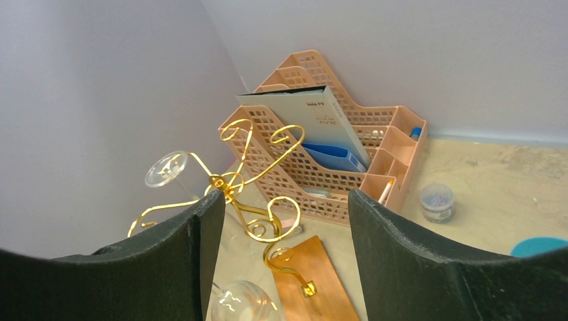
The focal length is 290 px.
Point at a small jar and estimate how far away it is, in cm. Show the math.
Position in the image: (437, 194)
Endpoints: (436, 184), (438, 222)
Size in pixels = sqrt((438 - 436)^2 + (222 - 184)^2) = 38 px
True size ≈ 7.6 cm
Distance = focal length * true size / size in pixels = 290 * 7.6 / 38 = 58.0 cm
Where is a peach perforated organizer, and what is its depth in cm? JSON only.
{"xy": [302, 70], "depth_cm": 71.2}
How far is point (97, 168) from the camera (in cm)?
73.7
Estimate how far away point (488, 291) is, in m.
0.050
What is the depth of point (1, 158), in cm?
60.0
